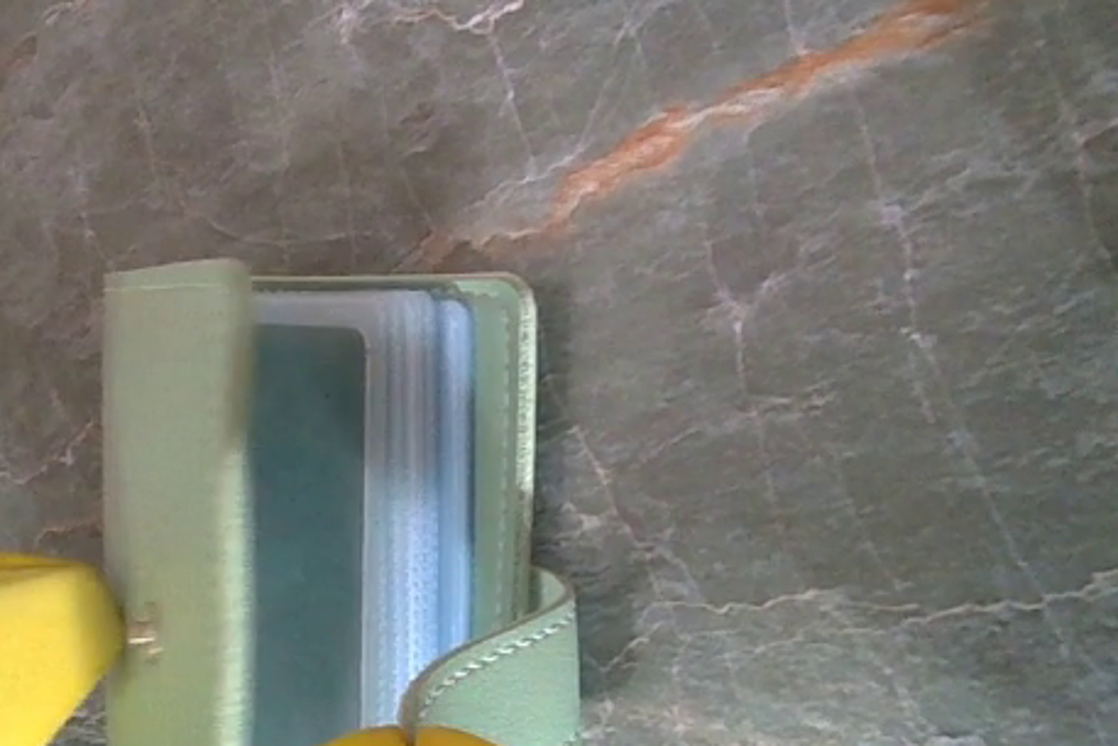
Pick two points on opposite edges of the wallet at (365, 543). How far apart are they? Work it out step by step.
True size ≈ 6.5 cm
Endpoints: (106, 549), (529, 540)
Size in pixels = sqrt((529 - 106)^2 + (549 - 540)^2) = 423 px
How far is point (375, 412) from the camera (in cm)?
12.4
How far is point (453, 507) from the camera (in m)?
0.132
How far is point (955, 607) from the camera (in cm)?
11.0
